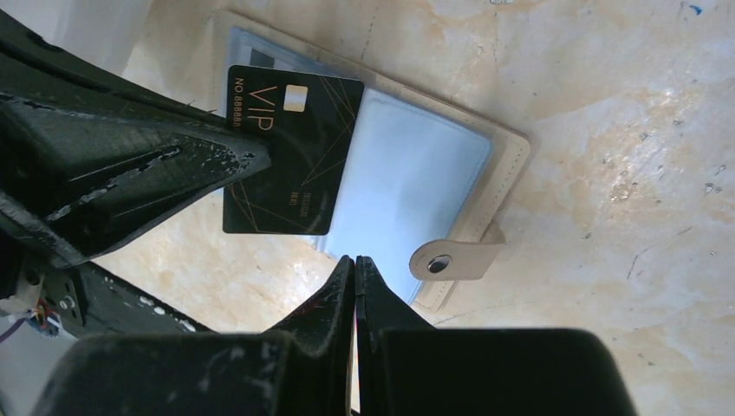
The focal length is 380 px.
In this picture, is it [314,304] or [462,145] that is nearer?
[314,304]

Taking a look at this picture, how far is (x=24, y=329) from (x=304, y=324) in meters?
0.579

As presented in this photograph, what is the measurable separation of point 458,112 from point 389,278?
0.296ft

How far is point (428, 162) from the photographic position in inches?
6.37

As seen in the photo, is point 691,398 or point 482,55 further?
point 691,398

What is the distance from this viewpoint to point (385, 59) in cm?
16.1

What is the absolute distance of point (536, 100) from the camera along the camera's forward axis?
14.4 centimetres

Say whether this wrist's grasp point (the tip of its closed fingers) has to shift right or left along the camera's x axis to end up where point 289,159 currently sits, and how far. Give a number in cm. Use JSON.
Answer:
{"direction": "left", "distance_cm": 3.1}

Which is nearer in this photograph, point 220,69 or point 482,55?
point 482,55

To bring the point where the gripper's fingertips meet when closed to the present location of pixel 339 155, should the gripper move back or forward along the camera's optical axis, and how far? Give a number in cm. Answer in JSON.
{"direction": "forward", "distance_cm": 2.1}

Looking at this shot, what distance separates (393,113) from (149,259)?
0.244 m

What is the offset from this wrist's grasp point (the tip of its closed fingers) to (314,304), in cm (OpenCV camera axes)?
(-1.0, 0.3, -5.4)

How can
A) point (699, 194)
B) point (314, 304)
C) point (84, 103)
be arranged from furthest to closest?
1. point (699, 194)
2. point (84, 103)
3. point (314, 304)

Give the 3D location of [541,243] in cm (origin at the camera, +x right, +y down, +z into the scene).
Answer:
(7.7, 1.5, 16.6)

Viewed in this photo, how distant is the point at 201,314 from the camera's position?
0.975ft

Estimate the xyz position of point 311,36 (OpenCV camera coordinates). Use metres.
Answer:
(-0.026, -0.079, 0.170)

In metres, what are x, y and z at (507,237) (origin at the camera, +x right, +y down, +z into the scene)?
(0.064, 0.013, 0.171)

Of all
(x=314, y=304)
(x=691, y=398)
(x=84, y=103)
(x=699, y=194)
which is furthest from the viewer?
(x=691, y=398)

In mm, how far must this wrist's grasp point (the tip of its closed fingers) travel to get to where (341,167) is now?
48

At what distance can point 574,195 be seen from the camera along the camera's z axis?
15.3 cm

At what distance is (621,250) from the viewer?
0.504ft

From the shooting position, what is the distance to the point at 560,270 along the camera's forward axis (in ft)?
0.549

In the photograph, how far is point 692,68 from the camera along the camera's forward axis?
0.401 feet

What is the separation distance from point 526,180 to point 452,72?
5.5 cm

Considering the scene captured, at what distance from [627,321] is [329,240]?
5.72 inches

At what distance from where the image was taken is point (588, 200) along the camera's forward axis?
0.151 m
